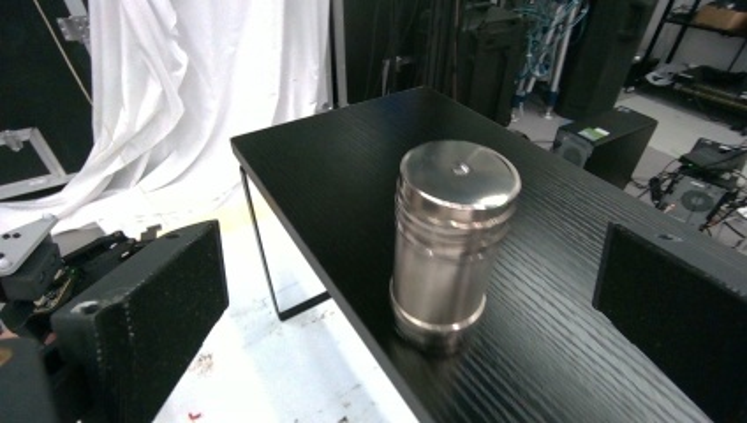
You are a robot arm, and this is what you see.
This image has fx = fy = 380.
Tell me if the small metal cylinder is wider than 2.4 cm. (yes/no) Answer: yes
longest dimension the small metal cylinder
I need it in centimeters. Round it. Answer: 8 cm
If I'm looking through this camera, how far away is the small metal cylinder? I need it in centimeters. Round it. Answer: 12 cm
